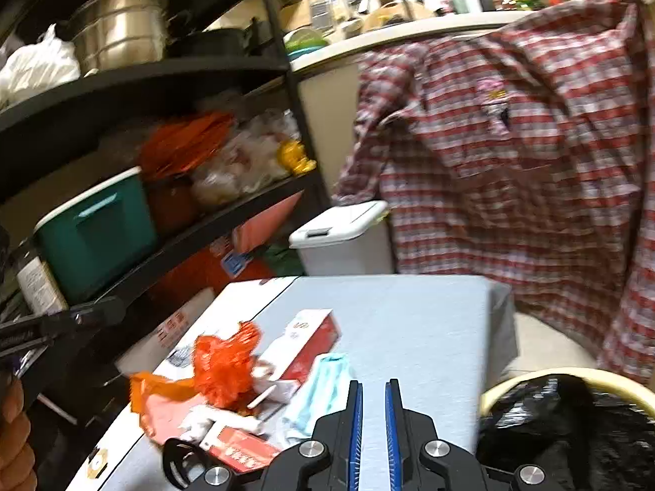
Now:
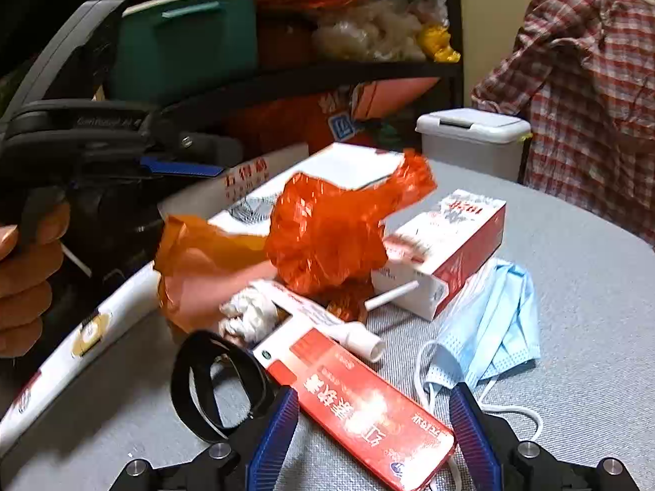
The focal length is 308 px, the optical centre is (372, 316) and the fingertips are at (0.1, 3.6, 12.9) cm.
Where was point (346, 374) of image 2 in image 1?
[244, 443]
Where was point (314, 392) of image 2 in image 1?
[230, 455]
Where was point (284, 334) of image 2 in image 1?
[212, 432]
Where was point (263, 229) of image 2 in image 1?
[190, 371]
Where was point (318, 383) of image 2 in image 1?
[231, 451]
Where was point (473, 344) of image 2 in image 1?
[308, 411]
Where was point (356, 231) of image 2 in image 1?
[232, 369]
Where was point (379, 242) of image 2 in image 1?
[247, 371]
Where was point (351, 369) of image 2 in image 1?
[245, 441]
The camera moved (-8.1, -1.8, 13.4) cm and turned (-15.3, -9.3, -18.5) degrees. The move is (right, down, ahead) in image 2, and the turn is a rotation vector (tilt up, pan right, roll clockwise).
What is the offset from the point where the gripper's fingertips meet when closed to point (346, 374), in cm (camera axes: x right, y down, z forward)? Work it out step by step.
Match in image 1: (244, 443)
Lens distortion: too large to triangulate
Estimated depth ≈ 13.8 cm
Right of the camera = (x − centre x) × depth ÷ focal length = (346 − 372) × 13.8 ÷ 308 = -1.2 cm
Down from the camera = (y − centre y) × depth ÷ focal length = (374 − 316) × 13.8 ÷ 308 = 2.6 cm
From the fingertips = (right, down, depth) − fingertips = (-1.2, 2.6, 13.8) − (0.1, 3.6, 12.9) = (-1.3, -1.0, 0.9) cm
Between the fingers? maybe
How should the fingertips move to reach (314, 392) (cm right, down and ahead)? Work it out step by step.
Match in image 1: (230, 455)
Lens distortion: too large to triangulate
Estimated depth ≈ 13.3 cm
Right of the camera ≈ -2.6 cm
Down from the camera ≈ 3.4 cm
From the fingertips = (right, down, depth) − fingertips = (-2.6, 3.4, 13.3) − (0.1, 3.6, 12.9) = (-2.7, -0.2, 0.4) cm
Between the fingers? maybe
